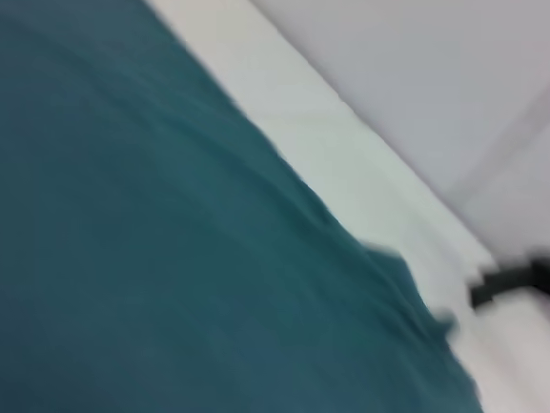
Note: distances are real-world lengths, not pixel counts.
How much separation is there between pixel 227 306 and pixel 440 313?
27.0 cm

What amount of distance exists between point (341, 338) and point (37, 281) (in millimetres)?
232

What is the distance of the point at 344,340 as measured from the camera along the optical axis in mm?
453

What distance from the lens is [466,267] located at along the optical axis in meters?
0.702

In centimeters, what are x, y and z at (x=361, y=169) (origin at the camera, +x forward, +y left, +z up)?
(74.4, -11.1, 4.8)

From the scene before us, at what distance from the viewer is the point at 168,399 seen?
319mm

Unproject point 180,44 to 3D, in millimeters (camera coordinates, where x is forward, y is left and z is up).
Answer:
(698, 113, 194)

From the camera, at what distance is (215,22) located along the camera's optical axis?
0.831m

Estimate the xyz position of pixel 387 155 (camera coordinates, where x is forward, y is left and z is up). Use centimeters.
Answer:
(83.8, -16.2, 7.3)

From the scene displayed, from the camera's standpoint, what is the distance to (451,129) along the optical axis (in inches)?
32.90

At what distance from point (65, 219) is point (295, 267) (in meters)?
0.194

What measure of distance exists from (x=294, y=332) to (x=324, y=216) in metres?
0.160

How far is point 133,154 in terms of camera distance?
1.545ft

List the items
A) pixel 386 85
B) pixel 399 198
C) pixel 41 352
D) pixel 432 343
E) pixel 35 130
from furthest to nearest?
1. pixel 386 85
2. pixel 399 198
3. pixel 432 343
4. pixel 35 130
5. pixel 41 352

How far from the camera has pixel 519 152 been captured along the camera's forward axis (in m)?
0.792

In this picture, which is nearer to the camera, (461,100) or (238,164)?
(238,164)

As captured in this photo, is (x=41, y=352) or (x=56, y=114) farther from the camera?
(x=56, y=114)

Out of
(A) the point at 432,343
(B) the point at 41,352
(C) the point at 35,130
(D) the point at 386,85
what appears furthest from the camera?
(D) the point at 386,85

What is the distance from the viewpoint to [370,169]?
759 millimetres

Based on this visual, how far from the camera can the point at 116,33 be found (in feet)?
2.020

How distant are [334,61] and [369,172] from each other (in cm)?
24.6

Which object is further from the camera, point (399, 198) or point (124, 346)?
point (399, 198)

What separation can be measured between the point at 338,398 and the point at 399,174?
46.5cm
